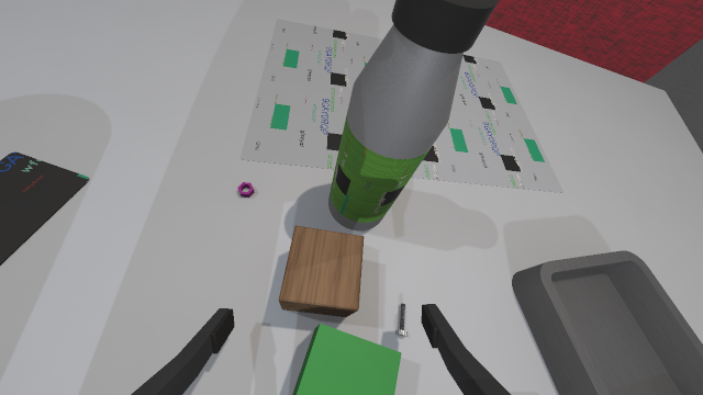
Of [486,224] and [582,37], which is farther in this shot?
[582,37]

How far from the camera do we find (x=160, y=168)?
18.5 centimetres

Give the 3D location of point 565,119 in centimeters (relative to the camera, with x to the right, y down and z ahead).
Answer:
(25.9, -9.5, 31.2)

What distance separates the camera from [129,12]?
0.860ft

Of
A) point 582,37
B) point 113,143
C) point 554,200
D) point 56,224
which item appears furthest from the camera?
point 582,37

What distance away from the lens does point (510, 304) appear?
0.18 metres

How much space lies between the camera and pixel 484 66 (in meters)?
0.34

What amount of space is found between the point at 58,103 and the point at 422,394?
1.063 feet

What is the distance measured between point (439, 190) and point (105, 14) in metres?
0.36

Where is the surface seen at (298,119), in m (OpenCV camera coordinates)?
(-0.048, -0.071, 0.232)

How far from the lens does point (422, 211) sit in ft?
0.68

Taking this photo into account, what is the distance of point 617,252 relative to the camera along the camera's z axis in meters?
0.19

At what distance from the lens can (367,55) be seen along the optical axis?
0.30 meters

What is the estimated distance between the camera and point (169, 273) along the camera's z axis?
0.502 ft

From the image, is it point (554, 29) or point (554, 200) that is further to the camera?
point (554, 29)

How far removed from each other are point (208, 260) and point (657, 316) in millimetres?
306

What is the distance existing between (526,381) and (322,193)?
0.591ft
